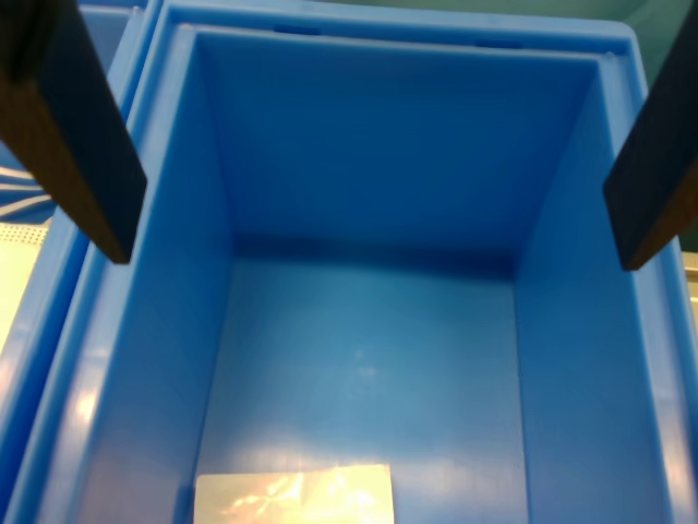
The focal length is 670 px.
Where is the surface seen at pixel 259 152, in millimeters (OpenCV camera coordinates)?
(-37, -43, 268)

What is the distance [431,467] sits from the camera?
0.882 feet

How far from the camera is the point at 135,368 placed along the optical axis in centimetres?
18.2

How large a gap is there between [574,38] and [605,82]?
1.7 cm

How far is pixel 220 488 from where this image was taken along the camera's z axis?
25.2cm

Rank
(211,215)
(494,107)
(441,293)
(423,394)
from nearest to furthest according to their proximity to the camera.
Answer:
(494,107) → (211,215) → (423,394) → (441,293)

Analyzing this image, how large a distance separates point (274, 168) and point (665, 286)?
0.514ft

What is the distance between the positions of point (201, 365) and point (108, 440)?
0.315ft

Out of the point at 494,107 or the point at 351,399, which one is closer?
the point at 494,107

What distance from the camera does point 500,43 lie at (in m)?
0.22

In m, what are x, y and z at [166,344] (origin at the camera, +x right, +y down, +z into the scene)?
(-0.058, 0.026, 0.210)

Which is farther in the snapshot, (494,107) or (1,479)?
(494,107)

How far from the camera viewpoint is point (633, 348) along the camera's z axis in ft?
0.59

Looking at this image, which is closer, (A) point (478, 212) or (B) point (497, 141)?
(B) point (497, 141)

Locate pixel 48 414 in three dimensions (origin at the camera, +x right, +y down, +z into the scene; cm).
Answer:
(-6.7, 3.4, 15.0)

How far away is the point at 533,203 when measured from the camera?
11.03 inches

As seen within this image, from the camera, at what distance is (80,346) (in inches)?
6.38

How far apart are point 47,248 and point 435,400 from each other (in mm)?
170

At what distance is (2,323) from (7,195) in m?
0.06

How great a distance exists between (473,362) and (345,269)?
0.238 feet

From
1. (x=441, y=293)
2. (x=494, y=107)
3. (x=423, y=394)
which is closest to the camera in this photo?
(x=494, y=107)

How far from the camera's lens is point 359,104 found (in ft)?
0.80

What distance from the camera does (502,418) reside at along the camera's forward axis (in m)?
0.28
